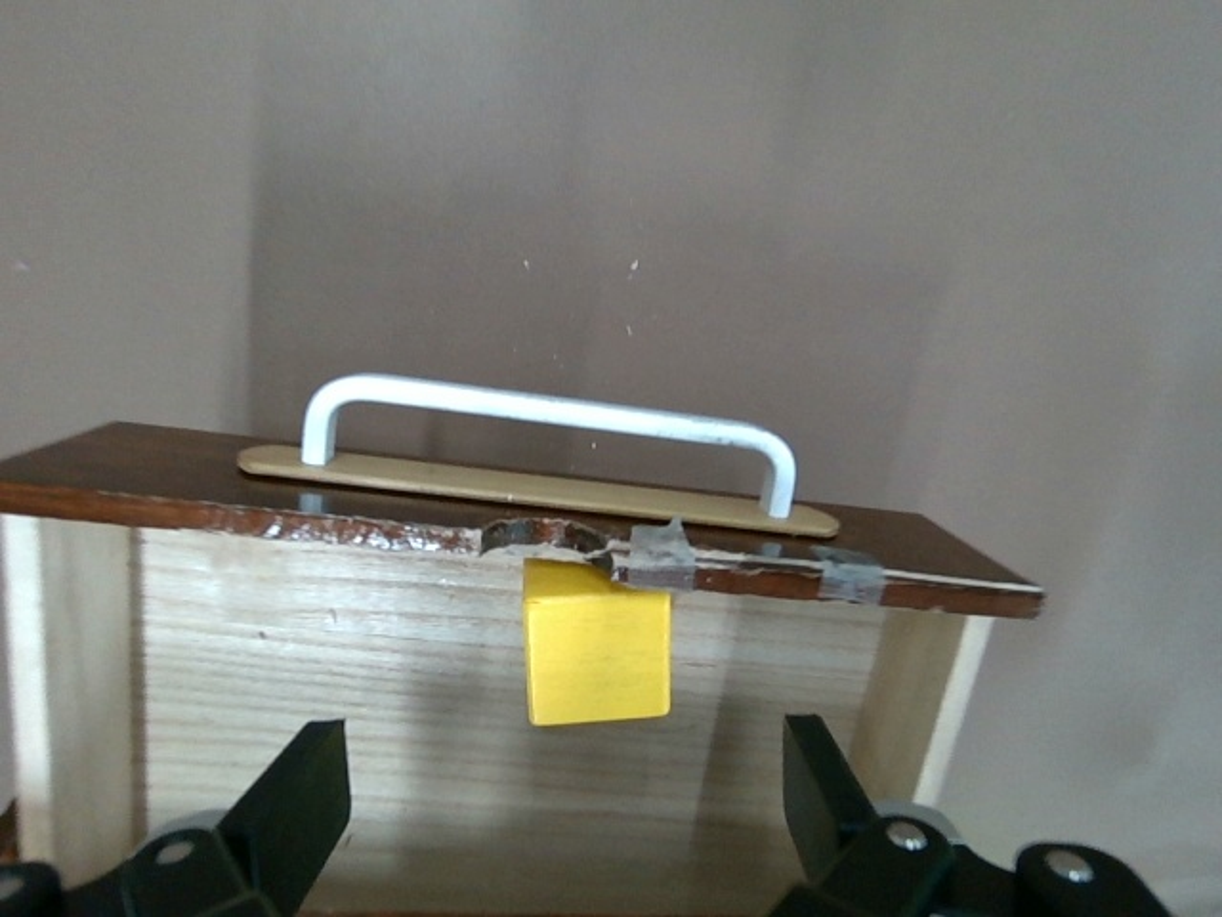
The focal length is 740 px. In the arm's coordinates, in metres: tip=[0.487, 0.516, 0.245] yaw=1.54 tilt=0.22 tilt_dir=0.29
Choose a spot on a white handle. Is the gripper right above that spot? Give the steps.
White handle: pixel (384, 390)
Going straight down, the gripper lands at: (562, 573)
Offset right in the image ≈ -0.054 m
Offset up in the image ≈ 0.056 m
Image right, in the arm's axes = (cos(yaw), sin(yaw)) = (cos(1.54), sin(1.54)) = (0.031, 1.000)
Image up, in the arm's axes = (-sin(yaw), cos(yaw)) = (-1.000, 0.031)
Move = offset right * image right + offset up * image up = -0.054 * (0.031, 1.000) + 0.056 * (-1.000, 0.031) = (-0.058, -0.052) m
Target = tip + move = (0.487, 0.516) + (-0.058, -0.052) = (0.429, 0.464) m
Length of the move = sqrt((-0.058)^2 + (-0.052)^2) = 0.078 m
Lined up (within 0.02 m)? 0.078 >= 0.02, so no
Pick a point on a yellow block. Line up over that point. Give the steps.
Yellow block: pixel (596, 631)
Going straight down, the gripper lands at: (562, 573)
Offset right in the image ≈ 0.011 m
Offset up in the image ≈ -0.018 m
Image right, in the arm's axes = (cos(yaw), sin(yaw)) = (cos(1.54), sin(1.54)) = (0.031, 1.000)
Image up, in the arm's axes = (-sin(yaw), cos(yaw)) = (-1.000, 0.031)
Move = offset right * image right + offset up * image up = 0.011 * (0.031, 1.000) + (-0.018) * (-1.000, 0.031) = (0.018, 0.010) m
Target = tip + move = (0.487, 0.516) + (0.018, 0.010) = (0.505, 0.526) m
Length of the move = sqrt(0.018^2 + 0.010^2) = 0.021 m
Lined up before moving (within 0.02 m)? 0.021 >= 0.02, so no
